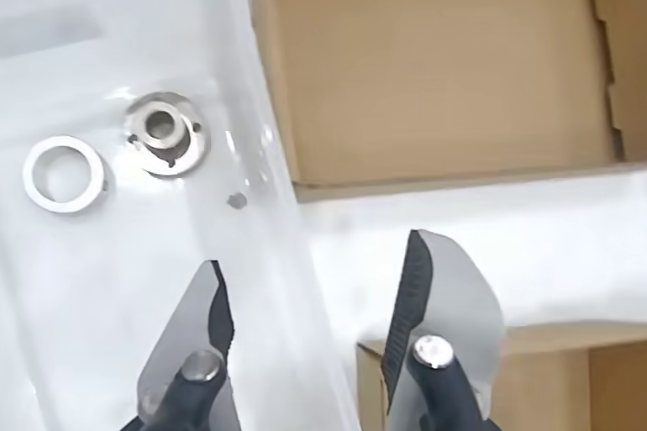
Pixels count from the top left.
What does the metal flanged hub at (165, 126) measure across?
approximately 50 mm
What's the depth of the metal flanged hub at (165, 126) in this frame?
approximately 277 mm
